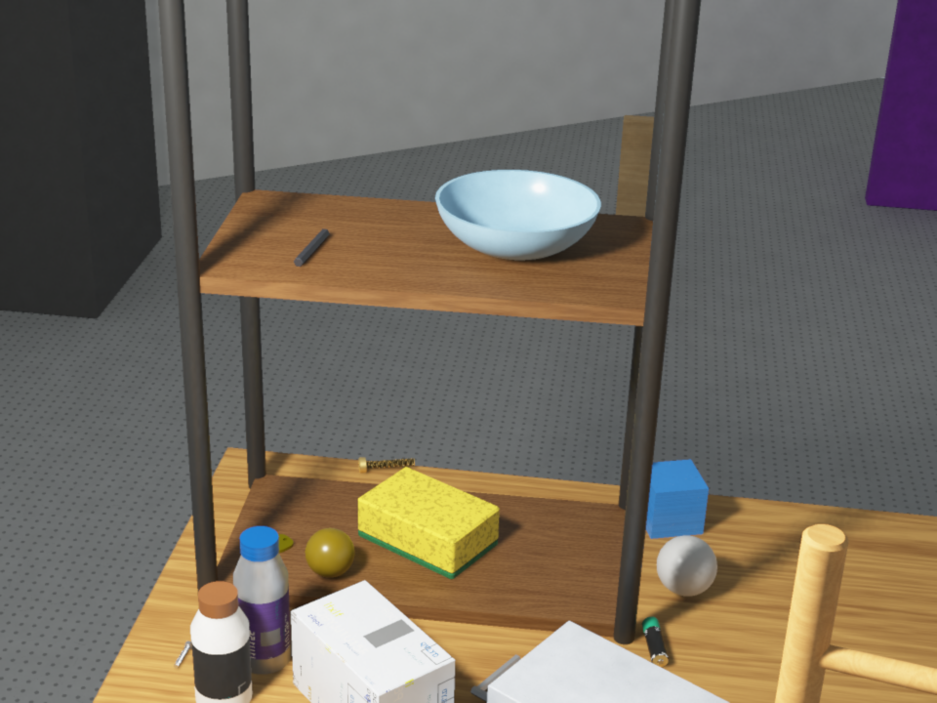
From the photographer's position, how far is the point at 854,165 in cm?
474.3

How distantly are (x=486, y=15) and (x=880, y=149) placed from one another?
128.1cm

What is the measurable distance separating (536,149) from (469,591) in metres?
3.60

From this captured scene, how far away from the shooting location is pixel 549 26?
15.769 ft

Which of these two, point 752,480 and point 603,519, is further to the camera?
point 752,480

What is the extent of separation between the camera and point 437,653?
1.12 metres

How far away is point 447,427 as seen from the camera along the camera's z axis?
3228 millimetres

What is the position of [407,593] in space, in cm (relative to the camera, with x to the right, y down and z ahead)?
(-5.2, 20.8, 128.1)

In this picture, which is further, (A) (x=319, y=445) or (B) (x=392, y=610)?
(A) (x=319, y=445)

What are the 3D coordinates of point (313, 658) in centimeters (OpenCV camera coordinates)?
(-11.9, 23.7, 114.8)

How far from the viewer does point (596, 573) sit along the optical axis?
4.314 feet

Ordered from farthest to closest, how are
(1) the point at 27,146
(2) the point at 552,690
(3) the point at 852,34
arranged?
(3) the point at 852,34, (1) the point at 27,146, (2) the point at 552,690

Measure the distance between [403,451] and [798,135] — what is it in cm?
241.4

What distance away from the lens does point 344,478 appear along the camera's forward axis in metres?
1.46

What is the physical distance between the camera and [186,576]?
4.314ft

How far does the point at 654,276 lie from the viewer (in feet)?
3.58

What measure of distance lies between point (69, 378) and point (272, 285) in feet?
7.73

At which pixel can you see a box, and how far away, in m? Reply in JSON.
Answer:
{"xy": [366, 652], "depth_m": 1.116}
